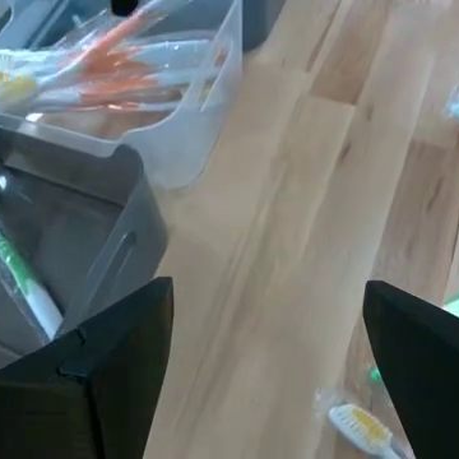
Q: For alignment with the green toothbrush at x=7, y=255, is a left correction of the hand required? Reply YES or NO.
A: YES
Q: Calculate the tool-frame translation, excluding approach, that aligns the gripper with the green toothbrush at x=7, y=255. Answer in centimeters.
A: left: 16.5 centimeters and down: 5.5 centimeters
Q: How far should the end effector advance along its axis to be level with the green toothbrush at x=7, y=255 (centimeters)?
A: approx. 16.3 centimeters
